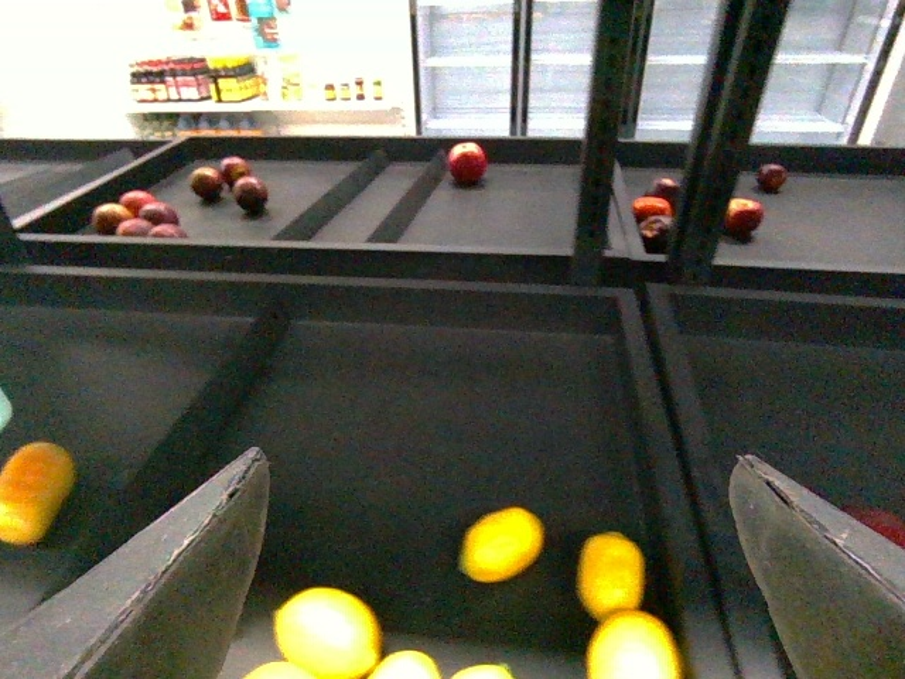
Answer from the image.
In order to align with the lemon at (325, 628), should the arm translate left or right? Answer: My answer: left.
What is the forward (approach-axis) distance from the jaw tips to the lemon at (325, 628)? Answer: Still 7.5 inches.
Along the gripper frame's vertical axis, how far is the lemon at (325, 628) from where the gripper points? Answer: You'd move 13.2 inches down.
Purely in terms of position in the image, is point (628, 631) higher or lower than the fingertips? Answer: Point (628, 631) is lower in the image.
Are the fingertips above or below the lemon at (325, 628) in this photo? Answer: In the photo, the fingertips are above the lemon at (325, 628).
